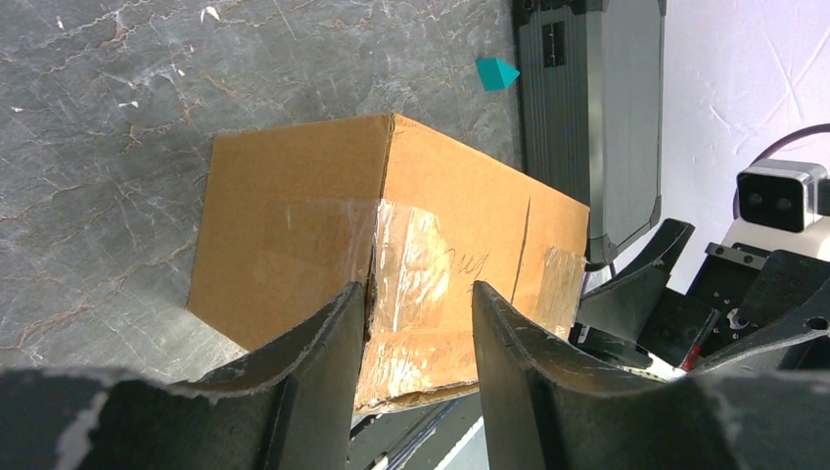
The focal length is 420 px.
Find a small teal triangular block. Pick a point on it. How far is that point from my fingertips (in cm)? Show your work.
Where the fingertips would meet: at (416, 289), depth: about 14.9 cm
Small teal triangular block: at (496, 73), depth: about 43.1 cm
Forward = object depth - fingertip depth = 43.1 - 14.9 = 28.2 cm
Right of the fingertips: about 7.8 cm
Down from the fingertips: about -18.5 cm
Total distance = sqrt(forward^2 + right^2 + down^2) = sqrt(28.2^2 + 7.8^2 + (-18.5)^2) = 34.6 cm
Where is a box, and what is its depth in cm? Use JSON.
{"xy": [349, 200], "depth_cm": 16.5}
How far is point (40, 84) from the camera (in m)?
0.20
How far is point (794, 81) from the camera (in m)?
0.55
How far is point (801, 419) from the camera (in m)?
0.03
